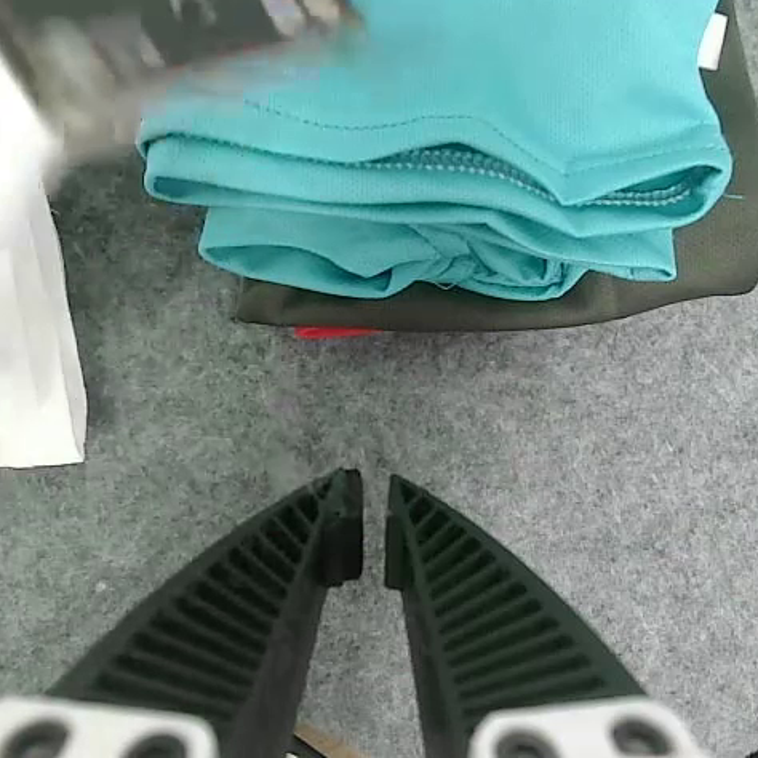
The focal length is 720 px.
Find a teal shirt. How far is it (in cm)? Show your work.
Location: (504, 143)
Edges: (139, 145), (725, 145)
Size in the image = 725 - 139 = 586 px
Physical size ≈ 14.3 cm
Distance from the camera = focal length · physical size / size in the image = 720 · 14.3 / 586 = 17.6 cm
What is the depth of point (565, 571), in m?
0.24
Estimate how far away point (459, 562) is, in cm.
11.1
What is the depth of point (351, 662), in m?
0.22
